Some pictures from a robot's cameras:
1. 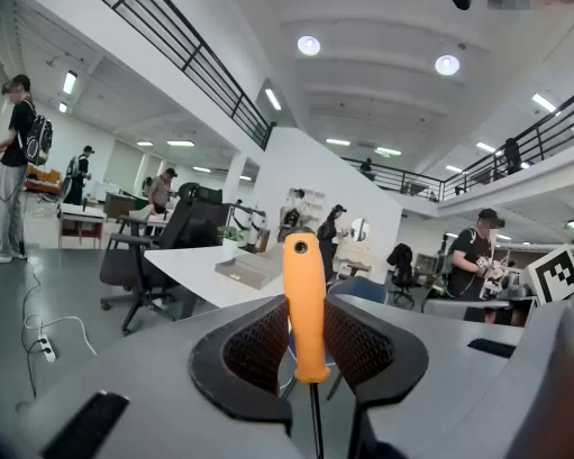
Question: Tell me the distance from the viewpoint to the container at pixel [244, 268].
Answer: Looks like 0.9 m.

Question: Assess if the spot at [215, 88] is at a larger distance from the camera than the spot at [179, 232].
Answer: yes

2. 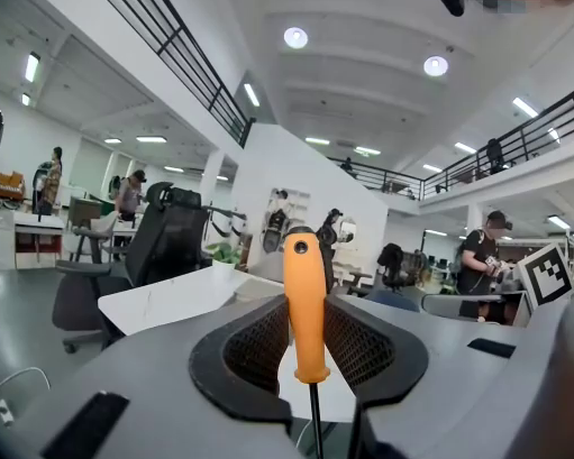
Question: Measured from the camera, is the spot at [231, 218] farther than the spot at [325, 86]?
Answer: no

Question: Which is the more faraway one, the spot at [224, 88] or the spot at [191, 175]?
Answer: The spot at [191, 175] sits farther back.

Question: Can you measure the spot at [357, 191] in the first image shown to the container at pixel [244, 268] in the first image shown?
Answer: Close to 3.7 m.

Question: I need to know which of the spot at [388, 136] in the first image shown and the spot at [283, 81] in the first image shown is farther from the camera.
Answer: Looks like the spot at [388, 136] in the first image shown.

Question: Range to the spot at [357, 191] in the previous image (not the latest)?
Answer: Maybe 3.8 m.

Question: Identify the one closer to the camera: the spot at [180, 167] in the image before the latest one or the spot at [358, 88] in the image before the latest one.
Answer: Looks like the spot at [358, 88] in the image before the latest one.

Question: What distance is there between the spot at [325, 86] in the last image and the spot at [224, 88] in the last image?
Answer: Estimated: 3.6 m.

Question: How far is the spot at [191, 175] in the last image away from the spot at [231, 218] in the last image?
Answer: Just about 4.3 m.

